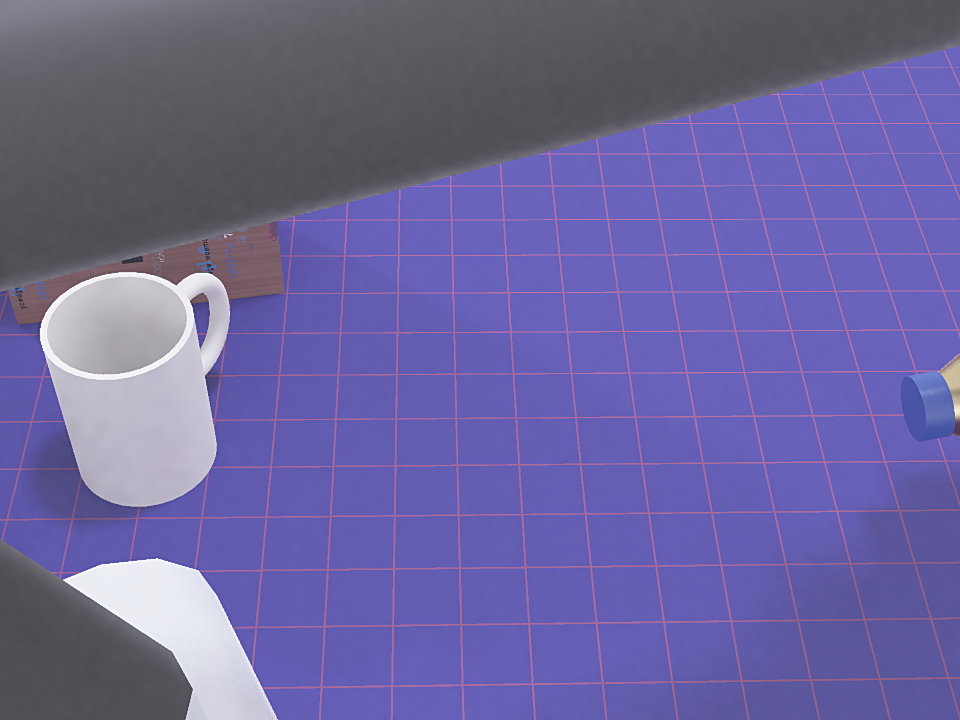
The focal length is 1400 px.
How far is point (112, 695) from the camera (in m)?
0.398
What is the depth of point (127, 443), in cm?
64.6
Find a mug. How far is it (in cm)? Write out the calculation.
Pixel: (150, 407)
Opposite edges: (132, 505), (135, 273)
Span in pixels = √((135 − 132)² + (505 − 273)²) = 232 px
Physical span ≈ 11.3 cm
Distance = focal length × physical span / span in pixels = 1400 × 11.3 / 232 = 68.2 cm
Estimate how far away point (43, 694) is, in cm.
37.2
